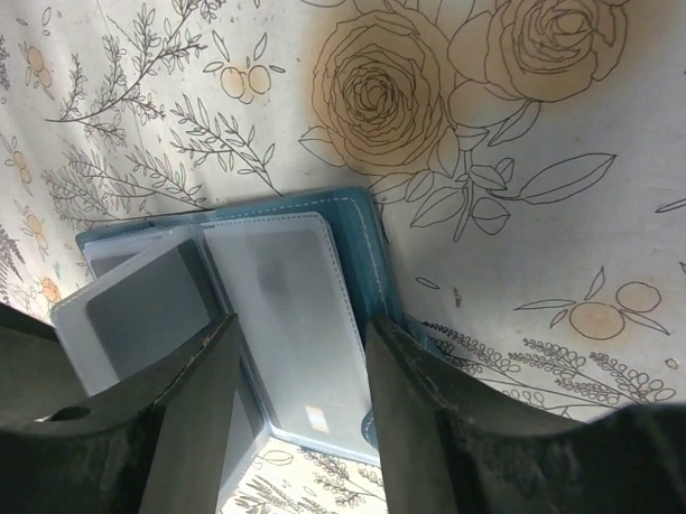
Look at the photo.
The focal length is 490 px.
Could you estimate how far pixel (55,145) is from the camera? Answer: 206 mm
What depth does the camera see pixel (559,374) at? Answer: 133 mm
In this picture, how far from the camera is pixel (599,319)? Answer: 122 mm
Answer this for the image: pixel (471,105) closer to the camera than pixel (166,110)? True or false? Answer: true
